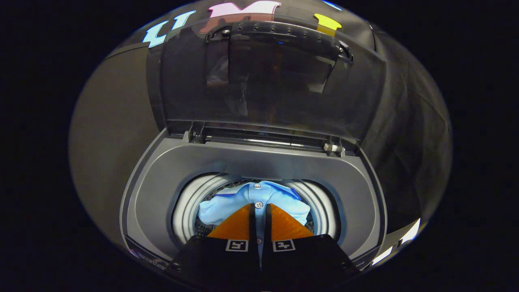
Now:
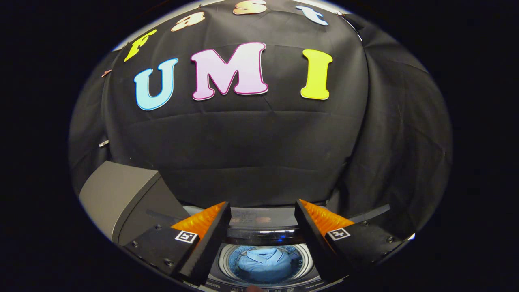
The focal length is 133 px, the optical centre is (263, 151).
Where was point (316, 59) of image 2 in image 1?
[326, 21]
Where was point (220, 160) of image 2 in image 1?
hidden
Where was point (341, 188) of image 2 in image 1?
hidden
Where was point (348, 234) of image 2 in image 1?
on the gripper
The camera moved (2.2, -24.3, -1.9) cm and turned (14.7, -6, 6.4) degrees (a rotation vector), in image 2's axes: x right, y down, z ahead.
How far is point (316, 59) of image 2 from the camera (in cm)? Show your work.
In image 1: (326, 21)
Lens distortion: too large to triangulate
Depth by eye ≈ 39.6 cm
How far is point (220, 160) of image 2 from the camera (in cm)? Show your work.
In image 1: hidden, so can't triangulate
Depth by eye ≈ 62.7 cm
